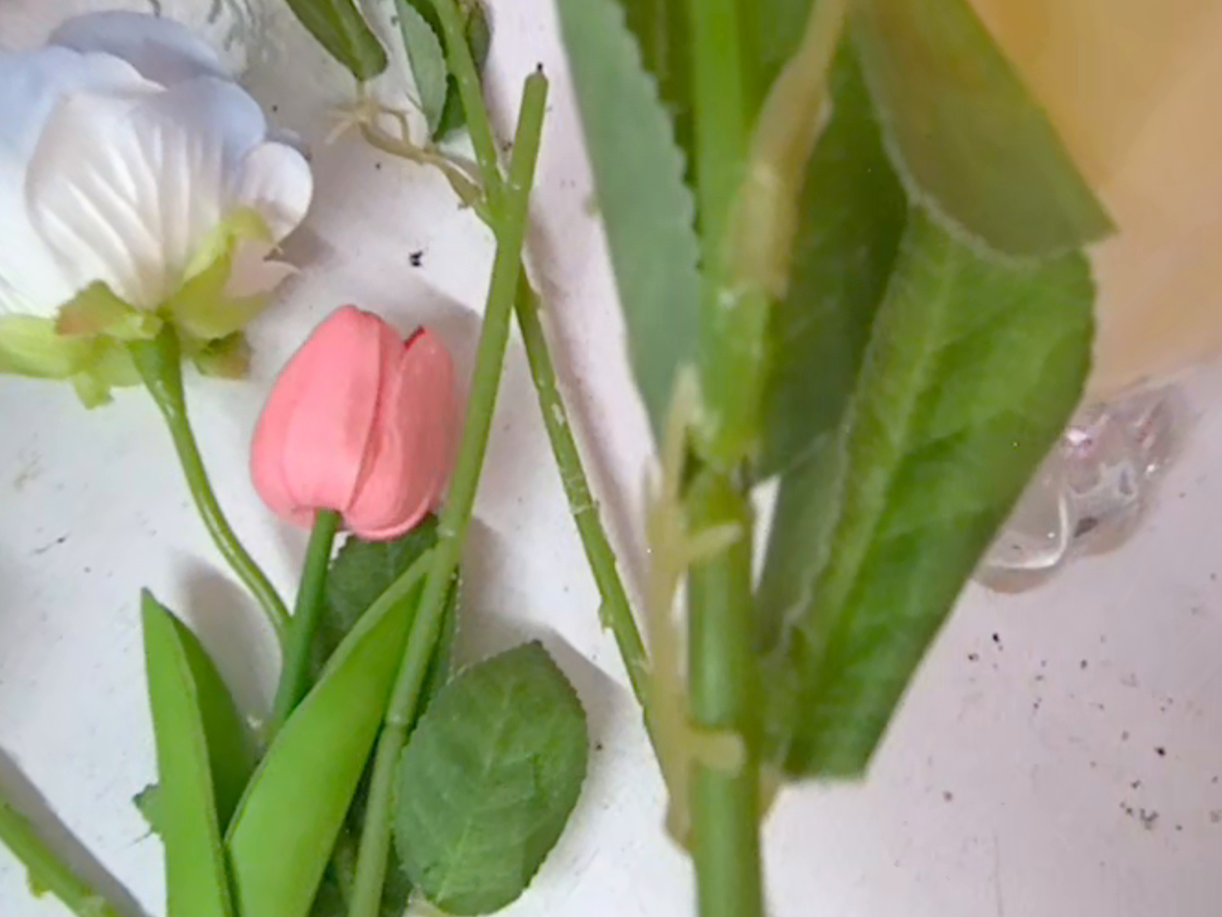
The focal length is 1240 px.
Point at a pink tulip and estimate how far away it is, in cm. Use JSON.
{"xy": [361, 420], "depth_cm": 24.1}
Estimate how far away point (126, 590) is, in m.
0.260
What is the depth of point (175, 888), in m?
0.221
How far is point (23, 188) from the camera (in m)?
0.227
